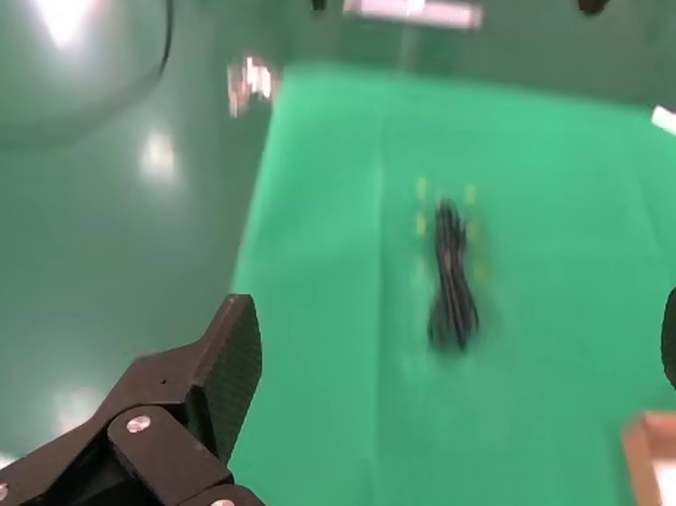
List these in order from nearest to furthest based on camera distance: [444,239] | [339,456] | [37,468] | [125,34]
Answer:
[37,468] → [339,456] → [444,239] → [125,34]

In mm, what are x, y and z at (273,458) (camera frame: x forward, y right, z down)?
(522, -51, 166)

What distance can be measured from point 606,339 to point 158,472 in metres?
0.606

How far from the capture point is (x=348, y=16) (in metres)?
0.911

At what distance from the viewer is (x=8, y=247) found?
2.054 ft

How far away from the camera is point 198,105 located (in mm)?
770

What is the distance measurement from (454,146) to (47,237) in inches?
17.53

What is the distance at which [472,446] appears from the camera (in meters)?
0.539

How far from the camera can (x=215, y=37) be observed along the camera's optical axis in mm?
850

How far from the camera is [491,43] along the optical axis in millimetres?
911

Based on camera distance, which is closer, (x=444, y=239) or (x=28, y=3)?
(x=444, y=239)

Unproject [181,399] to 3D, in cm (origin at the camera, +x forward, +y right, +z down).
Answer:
(10.9, -2.5, 2.4)

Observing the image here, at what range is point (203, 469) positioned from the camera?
0.299ft

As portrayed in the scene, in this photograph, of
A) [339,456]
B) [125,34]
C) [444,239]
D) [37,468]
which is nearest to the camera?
[37,468]

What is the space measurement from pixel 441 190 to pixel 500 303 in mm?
157

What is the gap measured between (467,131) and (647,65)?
1.174 ft

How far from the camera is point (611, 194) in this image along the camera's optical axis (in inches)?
29.40

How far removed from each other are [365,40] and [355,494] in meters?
0.609

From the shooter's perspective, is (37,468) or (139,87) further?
(139,87)

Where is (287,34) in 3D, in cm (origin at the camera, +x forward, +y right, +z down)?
(87.0, -6.3, -28.7)

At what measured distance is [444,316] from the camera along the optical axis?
619 millimetres

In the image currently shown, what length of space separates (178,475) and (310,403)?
18.58 inches

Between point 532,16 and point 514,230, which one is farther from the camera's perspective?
point 532,16
